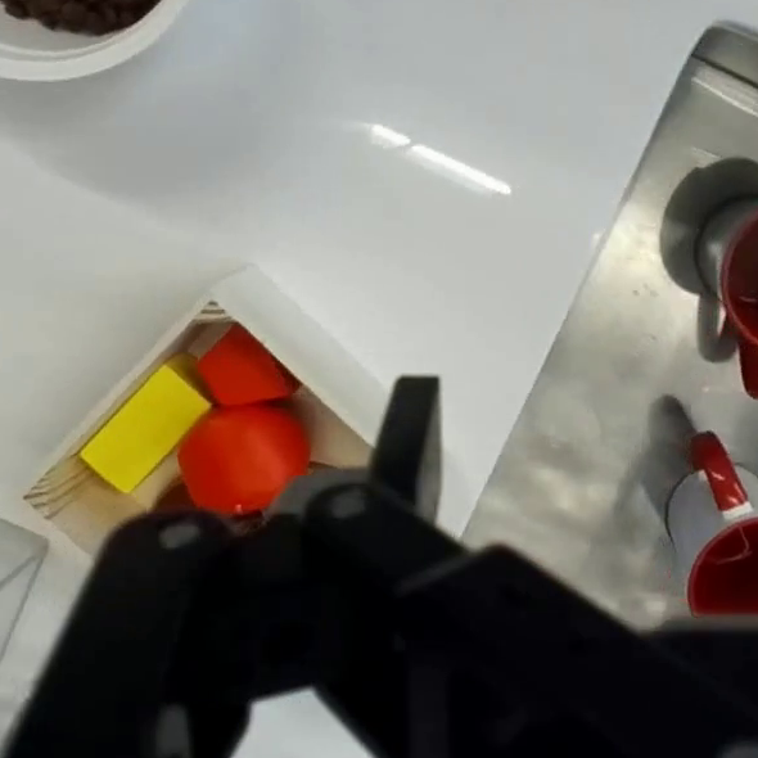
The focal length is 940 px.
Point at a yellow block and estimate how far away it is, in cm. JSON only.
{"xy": [126, 450], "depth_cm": 42.8}
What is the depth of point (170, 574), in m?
0.100
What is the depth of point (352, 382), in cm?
42.9
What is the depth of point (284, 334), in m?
0.408
